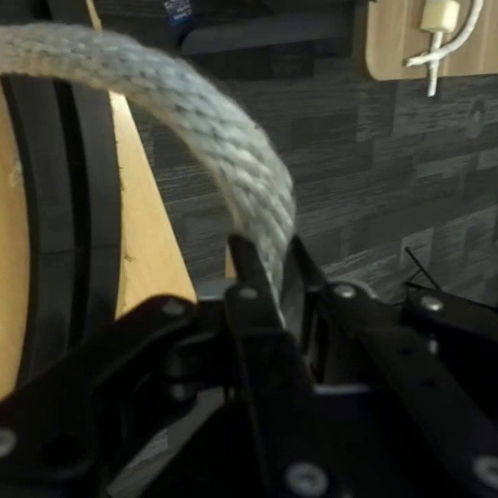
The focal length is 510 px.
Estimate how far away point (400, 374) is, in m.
0.09
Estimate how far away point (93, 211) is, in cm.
35.8
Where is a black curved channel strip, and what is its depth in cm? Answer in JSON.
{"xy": [61, 111], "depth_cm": 32.9}
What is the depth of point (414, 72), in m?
0.96
